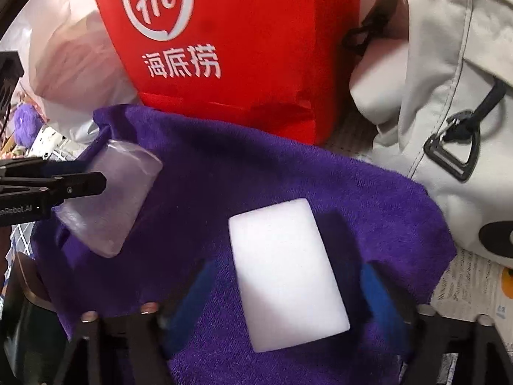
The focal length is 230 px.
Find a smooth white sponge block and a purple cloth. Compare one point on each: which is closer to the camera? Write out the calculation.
Smooth white sponge block: pixel (292, 303), depth ≈ 10.4 cm
Purple cloth: pixel (222, 171), depth ≈ 18.4 cm
Comparison: 10.4 < 18.4
Closer to the camera: smooth white sponge block
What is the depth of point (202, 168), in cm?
18.8
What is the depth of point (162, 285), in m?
0.14
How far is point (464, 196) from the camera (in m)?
0.11
